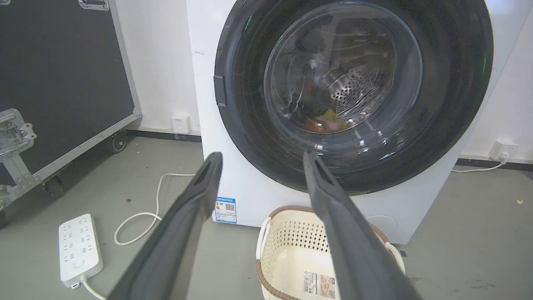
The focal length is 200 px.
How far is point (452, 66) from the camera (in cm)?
33.7
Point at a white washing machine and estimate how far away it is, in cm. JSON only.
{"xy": [250, 195], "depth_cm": 59.0}
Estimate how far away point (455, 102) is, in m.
0.355
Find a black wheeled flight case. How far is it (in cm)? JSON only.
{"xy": [62, 83], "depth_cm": 72.0}
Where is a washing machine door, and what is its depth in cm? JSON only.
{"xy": [454, 104], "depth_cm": 35.8}
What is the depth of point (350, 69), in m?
0.419
